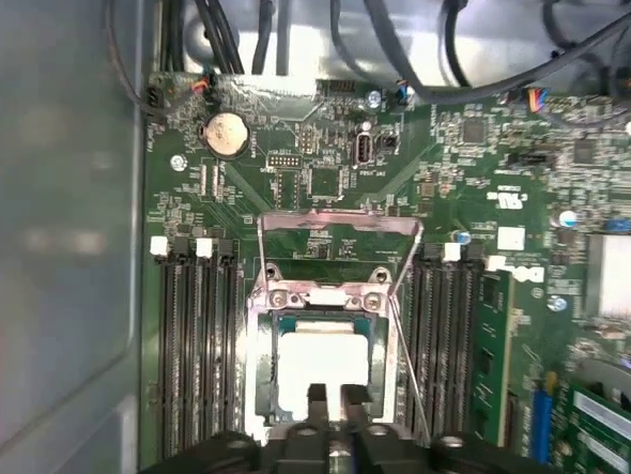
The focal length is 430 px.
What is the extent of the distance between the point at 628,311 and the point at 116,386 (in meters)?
0.253

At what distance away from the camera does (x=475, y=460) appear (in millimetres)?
92

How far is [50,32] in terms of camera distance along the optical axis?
128 mm

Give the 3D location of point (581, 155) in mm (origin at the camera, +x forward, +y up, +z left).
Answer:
(219, 42, -137)

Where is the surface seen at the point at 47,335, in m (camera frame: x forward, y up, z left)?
(0.133, -0.032, 0.086)

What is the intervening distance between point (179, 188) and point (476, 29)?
0.178 meters

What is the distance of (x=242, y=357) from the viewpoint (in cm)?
21.2

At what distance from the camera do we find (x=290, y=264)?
0.213 metres

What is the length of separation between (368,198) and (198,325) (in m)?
0.106

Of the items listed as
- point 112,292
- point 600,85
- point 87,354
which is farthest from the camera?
point 600,85

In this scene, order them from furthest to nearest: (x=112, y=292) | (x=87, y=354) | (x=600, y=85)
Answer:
(x=600, y=85) → (x=112, y=292) → (x=87, y=354)

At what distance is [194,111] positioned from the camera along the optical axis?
0.208 meters

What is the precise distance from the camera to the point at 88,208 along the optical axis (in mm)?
157

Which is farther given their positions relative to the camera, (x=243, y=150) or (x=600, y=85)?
(x=600, y=85)

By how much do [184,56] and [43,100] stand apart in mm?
113

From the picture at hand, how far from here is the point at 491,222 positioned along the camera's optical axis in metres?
0.218

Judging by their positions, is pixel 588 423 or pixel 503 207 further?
pixel 503 207

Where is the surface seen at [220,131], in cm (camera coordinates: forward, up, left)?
(20.3, 5.1, 4.5)

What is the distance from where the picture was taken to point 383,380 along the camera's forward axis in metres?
0.216

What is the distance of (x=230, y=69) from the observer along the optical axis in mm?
219

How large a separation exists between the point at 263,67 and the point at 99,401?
0.177m

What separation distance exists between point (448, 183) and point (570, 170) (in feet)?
0.213

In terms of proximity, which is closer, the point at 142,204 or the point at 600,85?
the point at 142,204
